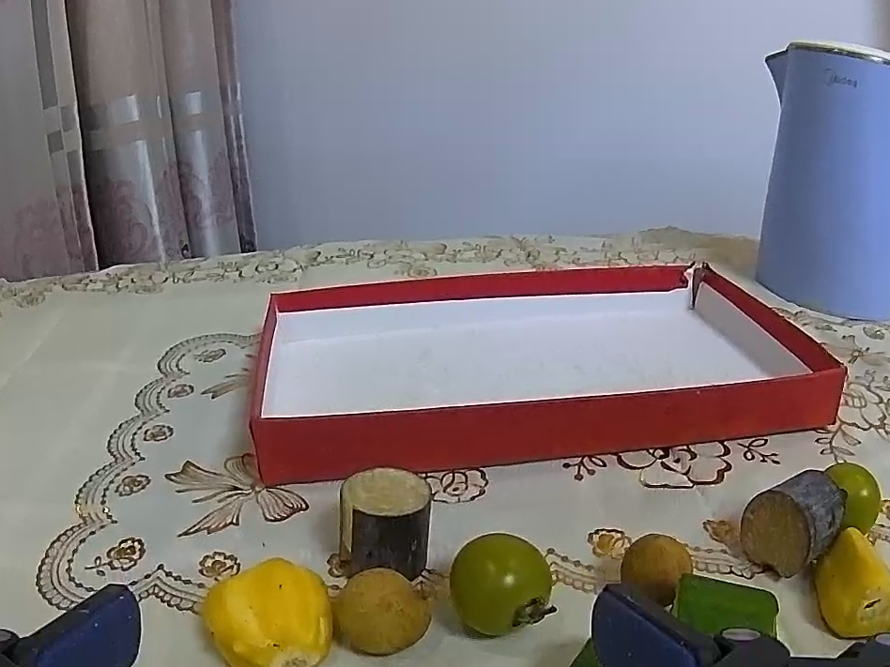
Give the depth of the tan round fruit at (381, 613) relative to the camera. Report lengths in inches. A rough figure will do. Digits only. 9
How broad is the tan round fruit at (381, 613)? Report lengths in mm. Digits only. 30
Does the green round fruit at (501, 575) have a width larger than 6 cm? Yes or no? no
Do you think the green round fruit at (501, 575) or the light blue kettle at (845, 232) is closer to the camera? green round fruit
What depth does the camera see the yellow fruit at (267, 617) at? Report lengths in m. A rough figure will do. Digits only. 0.22
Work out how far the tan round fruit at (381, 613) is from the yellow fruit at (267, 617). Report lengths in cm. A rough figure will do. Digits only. 4
